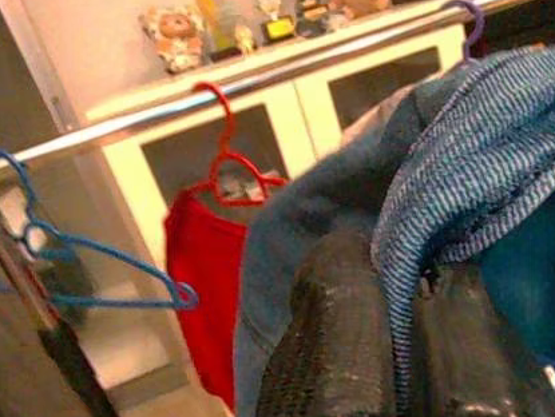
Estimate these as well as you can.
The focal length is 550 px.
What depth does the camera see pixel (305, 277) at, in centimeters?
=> 7.5 cm
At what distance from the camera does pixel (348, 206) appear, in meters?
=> 0.124 m
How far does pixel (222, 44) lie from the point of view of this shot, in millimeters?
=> 1081 mm
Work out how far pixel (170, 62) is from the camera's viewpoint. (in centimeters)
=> 107.5 cm
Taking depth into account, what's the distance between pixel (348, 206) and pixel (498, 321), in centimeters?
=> 6.1 cm
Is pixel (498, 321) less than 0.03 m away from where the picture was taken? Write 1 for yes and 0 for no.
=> 0
